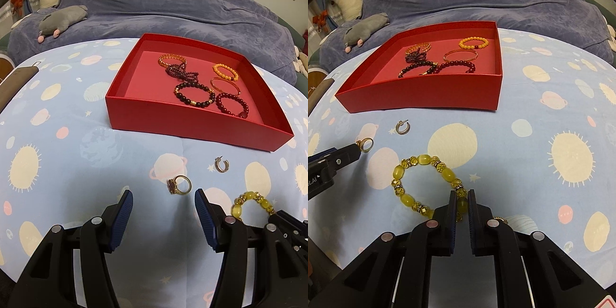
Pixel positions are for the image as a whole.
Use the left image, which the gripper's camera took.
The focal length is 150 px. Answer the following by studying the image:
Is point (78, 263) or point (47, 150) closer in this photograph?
point (78, 263)

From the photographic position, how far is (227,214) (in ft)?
0.432

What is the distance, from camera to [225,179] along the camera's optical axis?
151mm

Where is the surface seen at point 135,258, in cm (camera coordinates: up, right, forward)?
(-9.7, -1.9, 11.0)

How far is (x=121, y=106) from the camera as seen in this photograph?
0.131m

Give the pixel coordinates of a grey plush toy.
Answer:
(60, 20)

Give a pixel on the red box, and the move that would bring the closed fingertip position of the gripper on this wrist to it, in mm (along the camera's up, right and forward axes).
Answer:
(186, 125), offset (65, 26, 18)

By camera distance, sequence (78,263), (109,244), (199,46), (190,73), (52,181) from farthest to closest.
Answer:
1. (199,46)
2. (190,73)
3. (52,181)
4. (78,263)
5. (109,244)

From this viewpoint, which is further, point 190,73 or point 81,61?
point 81,61

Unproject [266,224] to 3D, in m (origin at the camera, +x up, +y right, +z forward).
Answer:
(-0.089, 0.138, 0.126)

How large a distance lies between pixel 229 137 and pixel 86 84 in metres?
0.235

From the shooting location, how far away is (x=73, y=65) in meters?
0.243

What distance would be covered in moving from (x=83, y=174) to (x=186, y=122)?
121 mm

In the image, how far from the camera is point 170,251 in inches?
4.48

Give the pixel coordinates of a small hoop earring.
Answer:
(221, 164)

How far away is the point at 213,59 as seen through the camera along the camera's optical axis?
10.60 inches

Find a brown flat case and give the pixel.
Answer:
(4, 97)

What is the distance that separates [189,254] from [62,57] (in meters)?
0.482

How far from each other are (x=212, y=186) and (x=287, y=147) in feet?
0.633

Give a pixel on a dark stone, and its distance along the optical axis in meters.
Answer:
[178, 185], 0.144 meters

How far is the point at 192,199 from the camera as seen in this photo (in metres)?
0.138

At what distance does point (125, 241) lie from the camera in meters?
0.117
